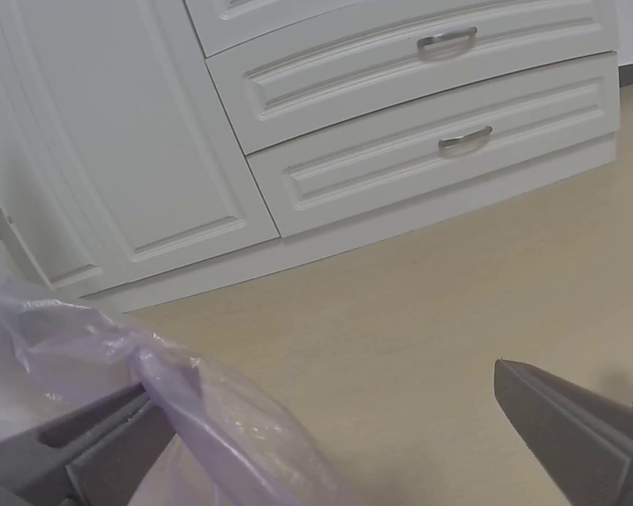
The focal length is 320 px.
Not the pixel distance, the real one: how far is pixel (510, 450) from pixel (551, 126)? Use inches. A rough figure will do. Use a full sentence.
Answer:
The 3D distance between pixel (510, 450) and pixel (551, 126) comes to 23 in.
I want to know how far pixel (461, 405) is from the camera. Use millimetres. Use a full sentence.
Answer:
Measured from the camera, pixel (461, 405) is 332 mm away.
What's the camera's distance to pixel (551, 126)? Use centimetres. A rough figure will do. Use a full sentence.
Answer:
The range from the camera to pixel (551, 126) is 51 cm.
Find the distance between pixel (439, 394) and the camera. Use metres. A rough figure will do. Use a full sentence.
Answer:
The range from the camera to pixel (439, 394) is 0.35 m.
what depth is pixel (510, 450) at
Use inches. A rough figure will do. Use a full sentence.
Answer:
The depth of pixel (510, 450) is 11 in.
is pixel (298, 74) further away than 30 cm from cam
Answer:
yes
